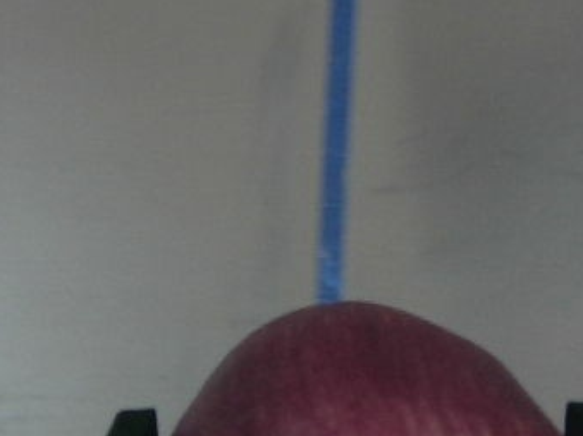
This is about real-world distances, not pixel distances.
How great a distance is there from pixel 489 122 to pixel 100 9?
0.151m

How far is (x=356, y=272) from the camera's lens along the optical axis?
311mm

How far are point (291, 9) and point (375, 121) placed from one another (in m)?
0.052

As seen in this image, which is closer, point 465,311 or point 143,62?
point 143,62

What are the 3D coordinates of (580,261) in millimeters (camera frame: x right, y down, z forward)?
(114, 17, 317)

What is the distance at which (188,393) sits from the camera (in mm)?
315

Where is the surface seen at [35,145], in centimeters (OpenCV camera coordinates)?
(-9.4, -2.7, 29.3)

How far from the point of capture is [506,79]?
11.86 inches

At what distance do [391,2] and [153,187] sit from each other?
4.43 inches

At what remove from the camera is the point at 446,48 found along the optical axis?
0.976 ft

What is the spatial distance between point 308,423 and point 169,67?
0.602 feet

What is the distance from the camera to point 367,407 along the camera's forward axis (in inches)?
5.48

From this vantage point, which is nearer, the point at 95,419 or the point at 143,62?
the point at 143,62

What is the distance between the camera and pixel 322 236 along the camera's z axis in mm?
307

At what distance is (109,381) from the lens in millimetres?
312

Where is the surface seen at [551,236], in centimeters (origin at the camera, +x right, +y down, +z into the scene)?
(10.2, 0.7, 31.4)

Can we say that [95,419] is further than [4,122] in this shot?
Yes

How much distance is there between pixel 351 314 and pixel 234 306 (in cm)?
15.0

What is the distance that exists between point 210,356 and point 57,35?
13.3cm

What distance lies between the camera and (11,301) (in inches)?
11.93

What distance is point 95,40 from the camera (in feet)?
0.943
